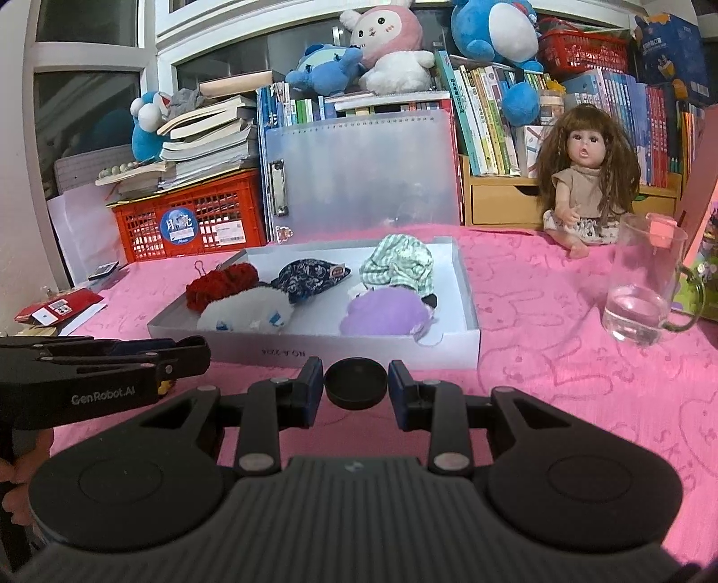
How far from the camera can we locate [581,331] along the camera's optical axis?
0.245 m

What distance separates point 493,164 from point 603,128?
0.237 m

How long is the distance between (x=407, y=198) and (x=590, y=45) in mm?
539

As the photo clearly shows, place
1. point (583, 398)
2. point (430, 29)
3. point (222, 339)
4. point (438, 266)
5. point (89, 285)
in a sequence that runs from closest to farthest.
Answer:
1. point (583, 398)
2. point (222, 339)
3. point (438, 266)
4. point (89, 285)
5. point (430, 29)

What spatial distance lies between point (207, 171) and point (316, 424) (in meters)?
0.514

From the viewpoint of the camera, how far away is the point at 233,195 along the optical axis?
576mm

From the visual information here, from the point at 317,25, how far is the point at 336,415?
85.1 cm

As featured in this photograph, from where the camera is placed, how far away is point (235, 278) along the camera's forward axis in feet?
1.168

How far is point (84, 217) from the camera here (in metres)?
0.535

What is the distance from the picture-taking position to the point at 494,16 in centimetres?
43.0

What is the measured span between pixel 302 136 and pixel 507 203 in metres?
0.376

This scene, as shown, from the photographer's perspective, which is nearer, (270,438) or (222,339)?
(270,438)

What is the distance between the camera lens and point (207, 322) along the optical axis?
0.927 feet

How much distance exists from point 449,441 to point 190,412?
0.061m

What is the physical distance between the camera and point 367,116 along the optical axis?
52.1cm

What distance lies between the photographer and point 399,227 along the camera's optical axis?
562 millimetres

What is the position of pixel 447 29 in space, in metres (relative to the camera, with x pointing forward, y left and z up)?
(0.581, -0.211, 0.590)

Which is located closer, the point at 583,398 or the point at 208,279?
the point at 583,398

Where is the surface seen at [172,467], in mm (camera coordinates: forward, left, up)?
(49, 34, -34)

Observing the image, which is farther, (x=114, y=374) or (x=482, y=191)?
(x=482, y=191)

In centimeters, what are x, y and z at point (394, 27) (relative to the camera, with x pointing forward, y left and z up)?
(50.8, -7.7, 50.8)

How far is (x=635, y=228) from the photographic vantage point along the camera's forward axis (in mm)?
202

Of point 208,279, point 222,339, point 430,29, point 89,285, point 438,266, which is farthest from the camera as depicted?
point 430,29
